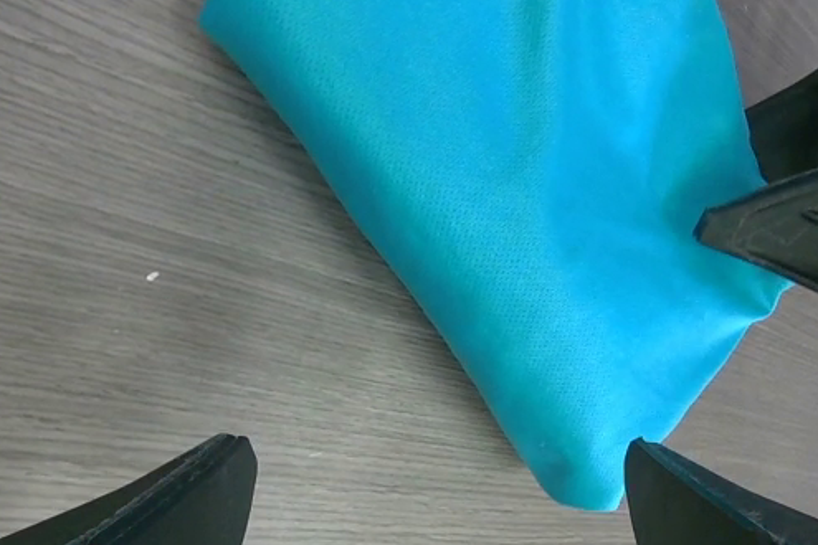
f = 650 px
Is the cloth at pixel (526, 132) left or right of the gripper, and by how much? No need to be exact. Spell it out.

One inch to the right

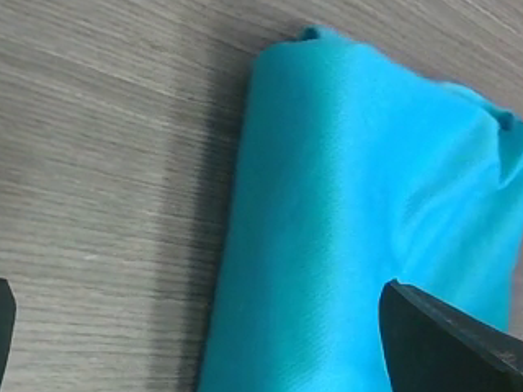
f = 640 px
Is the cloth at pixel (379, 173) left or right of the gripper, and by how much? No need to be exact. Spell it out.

Three inches to the right

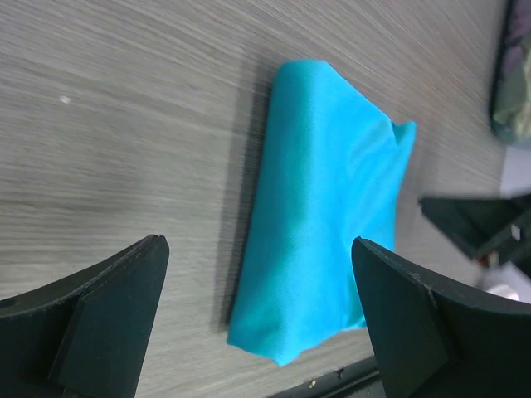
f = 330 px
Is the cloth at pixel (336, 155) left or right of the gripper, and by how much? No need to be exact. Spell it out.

Two inches to the right

